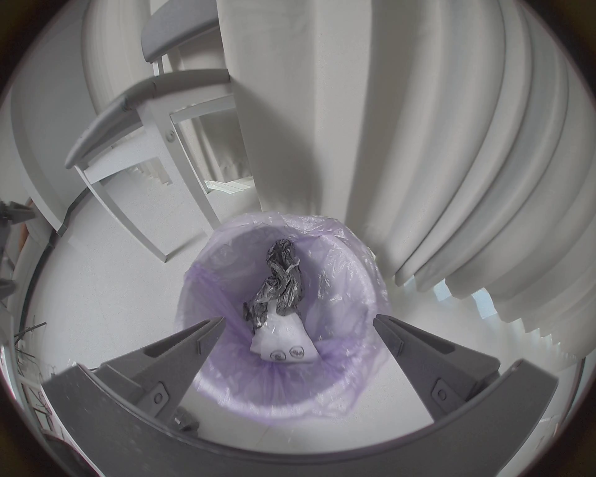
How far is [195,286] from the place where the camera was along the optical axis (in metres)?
0.177

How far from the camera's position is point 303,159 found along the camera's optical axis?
0.335 m

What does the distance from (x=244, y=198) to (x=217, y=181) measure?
17.9 cm

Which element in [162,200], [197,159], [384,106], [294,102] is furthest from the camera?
[162,200]

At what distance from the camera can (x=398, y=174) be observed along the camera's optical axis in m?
0.233

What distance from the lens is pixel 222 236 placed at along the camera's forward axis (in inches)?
8.18

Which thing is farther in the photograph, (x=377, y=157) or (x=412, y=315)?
(x=412, y=315)

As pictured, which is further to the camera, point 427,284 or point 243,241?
point 427,284

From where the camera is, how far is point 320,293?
222 mm

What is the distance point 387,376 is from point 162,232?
88.9cm

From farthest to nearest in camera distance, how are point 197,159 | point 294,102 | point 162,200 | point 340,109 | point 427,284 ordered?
point 162,200 → point 197,159 → point 427,284 → point 294,102 → point 340,109

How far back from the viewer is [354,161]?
0.693ft

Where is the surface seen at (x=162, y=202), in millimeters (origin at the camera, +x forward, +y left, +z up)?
(689, 723, 197)

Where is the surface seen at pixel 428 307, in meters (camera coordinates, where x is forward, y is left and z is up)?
(0.343, -0.361, -0.186)

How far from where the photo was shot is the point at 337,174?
261 mm

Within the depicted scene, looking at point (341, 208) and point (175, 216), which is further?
point (175, 216)

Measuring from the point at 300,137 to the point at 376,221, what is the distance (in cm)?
23.7

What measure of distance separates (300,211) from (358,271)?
32.2 centimetres

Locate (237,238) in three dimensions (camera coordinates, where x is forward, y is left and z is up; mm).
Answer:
(214, 83, 2)

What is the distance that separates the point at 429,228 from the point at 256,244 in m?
0.266

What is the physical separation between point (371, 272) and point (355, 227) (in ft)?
0.557

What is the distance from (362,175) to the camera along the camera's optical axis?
231mm

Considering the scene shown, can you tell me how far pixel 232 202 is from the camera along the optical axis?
624 millimetres
